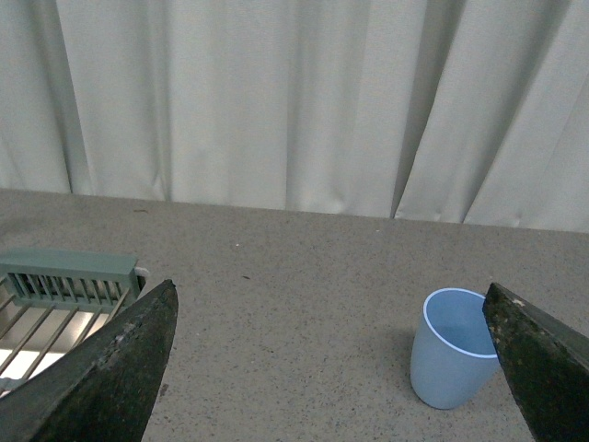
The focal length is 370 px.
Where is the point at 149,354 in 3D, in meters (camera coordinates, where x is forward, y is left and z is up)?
(0.082, 0.033, -0.029)

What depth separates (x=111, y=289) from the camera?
47.9 centimetres

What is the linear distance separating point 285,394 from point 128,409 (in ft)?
1.04

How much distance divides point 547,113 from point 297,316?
46.4 centimetres

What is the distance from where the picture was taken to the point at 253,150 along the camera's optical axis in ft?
1.98

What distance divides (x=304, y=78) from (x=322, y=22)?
0.08 metres

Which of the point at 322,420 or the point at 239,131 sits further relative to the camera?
the point at 239,131

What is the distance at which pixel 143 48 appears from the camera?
0.54 meters

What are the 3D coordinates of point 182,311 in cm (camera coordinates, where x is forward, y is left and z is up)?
(44.8, 13.6, -10.4)

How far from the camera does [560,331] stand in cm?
7.7

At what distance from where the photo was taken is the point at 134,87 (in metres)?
0.57

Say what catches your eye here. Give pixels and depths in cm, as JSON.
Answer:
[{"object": "green slotted rack", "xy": [69, 279], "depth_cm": 47.7}]

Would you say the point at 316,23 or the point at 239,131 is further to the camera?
the point at 239,131

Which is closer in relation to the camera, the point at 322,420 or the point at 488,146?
the point at 322,420

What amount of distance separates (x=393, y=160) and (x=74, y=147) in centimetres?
54.9

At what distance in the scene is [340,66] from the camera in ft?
1.73

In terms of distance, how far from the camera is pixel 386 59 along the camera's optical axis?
19.91 inches

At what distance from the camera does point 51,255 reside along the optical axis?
1.569ft
